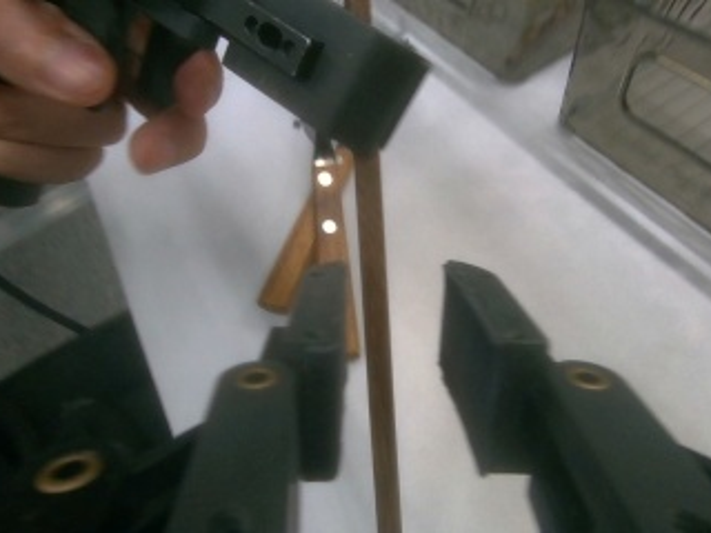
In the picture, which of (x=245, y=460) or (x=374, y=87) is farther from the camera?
(x=374, y=87)

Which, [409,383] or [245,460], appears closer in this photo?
[245,460]

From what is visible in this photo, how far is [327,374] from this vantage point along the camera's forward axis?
76 millimetres

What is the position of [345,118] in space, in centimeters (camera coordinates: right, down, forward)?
(-0.2, -3.1, 10.0)

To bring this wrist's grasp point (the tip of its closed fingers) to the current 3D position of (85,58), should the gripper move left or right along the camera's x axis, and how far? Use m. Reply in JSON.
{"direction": "left", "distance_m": 0.076}

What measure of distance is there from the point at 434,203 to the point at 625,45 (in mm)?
102

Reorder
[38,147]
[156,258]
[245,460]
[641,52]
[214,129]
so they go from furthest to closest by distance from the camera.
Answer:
[214,129] > [156,258] > [641,52] > [38,147] > [245,460]

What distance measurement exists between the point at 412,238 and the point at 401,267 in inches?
0.67

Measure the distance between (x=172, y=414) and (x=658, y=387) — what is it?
0.197m

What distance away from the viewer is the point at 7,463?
266 mm

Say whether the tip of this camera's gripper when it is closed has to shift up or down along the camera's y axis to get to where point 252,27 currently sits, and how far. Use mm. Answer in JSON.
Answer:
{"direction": "up", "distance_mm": 60}

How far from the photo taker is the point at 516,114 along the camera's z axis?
265 mm

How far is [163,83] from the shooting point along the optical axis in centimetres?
15.5

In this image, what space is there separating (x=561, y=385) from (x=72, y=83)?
131mm

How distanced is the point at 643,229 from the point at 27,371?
0.441m

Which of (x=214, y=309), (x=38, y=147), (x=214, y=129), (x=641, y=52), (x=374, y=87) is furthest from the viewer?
(x=214, y=129)

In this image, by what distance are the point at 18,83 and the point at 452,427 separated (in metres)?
0.179

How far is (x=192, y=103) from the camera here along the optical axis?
0.157 m

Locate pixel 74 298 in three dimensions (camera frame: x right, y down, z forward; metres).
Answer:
(-0.634, 0.073, 1.075)

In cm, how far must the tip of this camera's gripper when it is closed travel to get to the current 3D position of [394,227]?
13.1

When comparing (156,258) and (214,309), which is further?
(156,258)

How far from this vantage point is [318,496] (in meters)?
0.182

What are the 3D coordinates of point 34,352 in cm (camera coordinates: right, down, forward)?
(-68.7, 18.3, 101.7)

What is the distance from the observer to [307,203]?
24.1 centimetres

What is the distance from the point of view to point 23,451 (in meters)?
0.271

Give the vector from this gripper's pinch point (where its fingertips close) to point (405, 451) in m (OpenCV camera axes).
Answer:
(0.011, 0.063, 0.073)

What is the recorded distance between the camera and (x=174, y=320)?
231 mm
